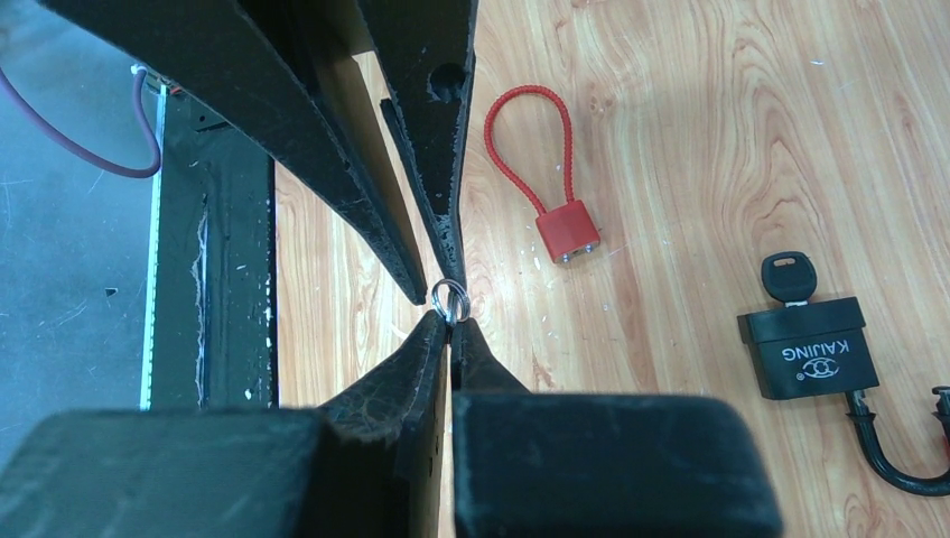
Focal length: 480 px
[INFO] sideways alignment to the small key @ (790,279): right by 18.5cm
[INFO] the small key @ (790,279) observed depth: 26.8cm
